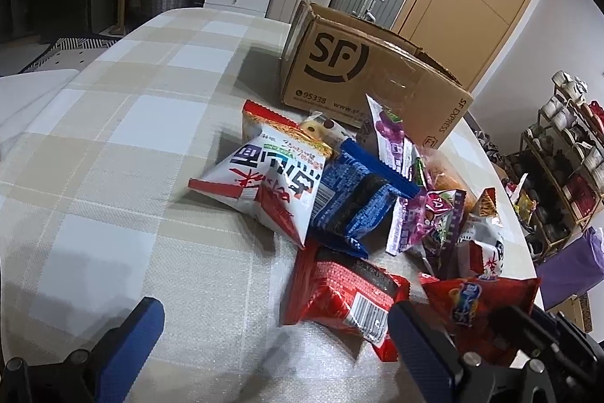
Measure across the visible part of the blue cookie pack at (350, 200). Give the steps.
Real size ≈ 5.1 cm
Opposite edges: (321, 180), (380, 221)
Apparent size = √((380 − 321)² + (221 − 180)²) = 72 px
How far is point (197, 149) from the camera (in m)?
0.224
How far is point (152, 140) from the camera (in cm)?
21.6
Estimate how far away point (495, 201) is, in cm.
21.5
